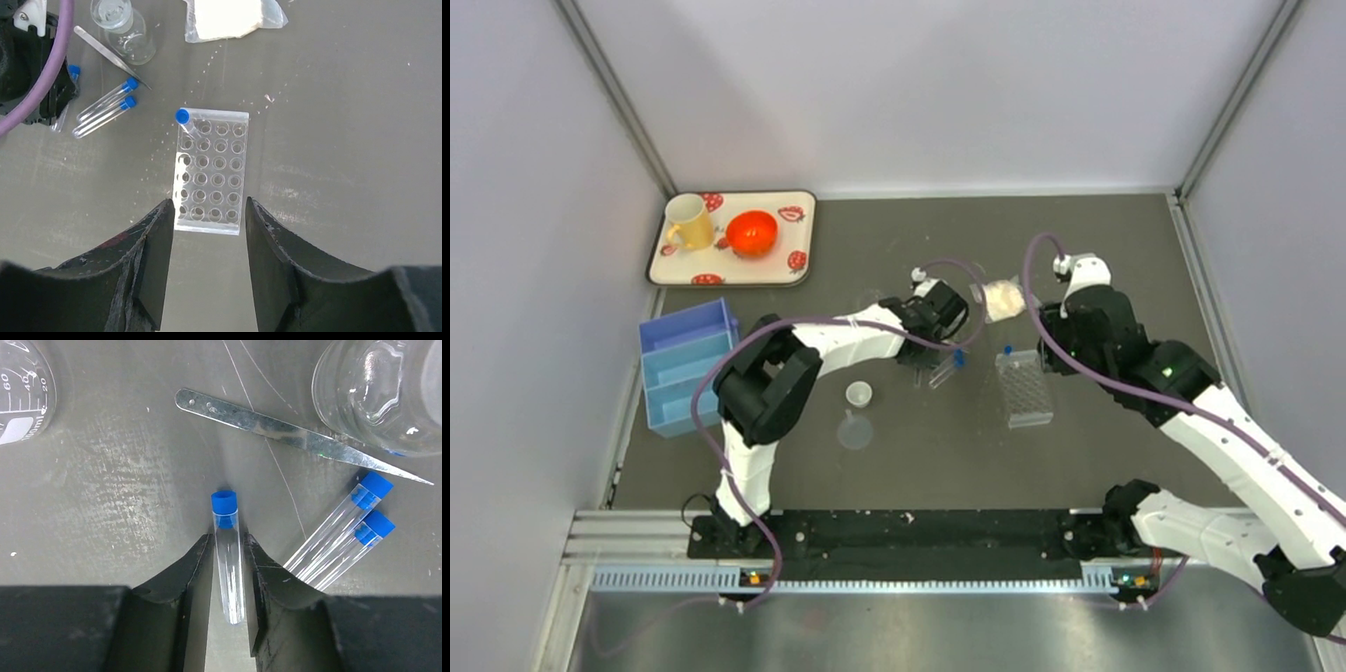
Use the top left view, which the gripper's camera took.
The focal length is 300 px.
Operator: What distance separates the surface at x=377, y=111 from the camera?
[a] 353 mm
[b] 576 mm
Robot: a
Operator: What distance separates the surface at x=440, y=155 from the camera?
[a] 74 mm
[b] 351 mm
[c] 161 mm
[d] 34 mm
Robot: b
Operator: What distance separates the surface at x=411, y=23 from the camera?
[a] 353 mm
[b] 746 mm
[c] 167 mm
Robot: a
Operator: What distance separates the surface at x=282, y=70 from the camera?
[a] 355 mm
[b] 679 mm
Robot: a
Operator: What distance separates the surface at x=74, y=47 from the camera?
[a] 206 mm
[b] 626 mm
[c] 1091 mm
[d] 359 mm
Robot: d
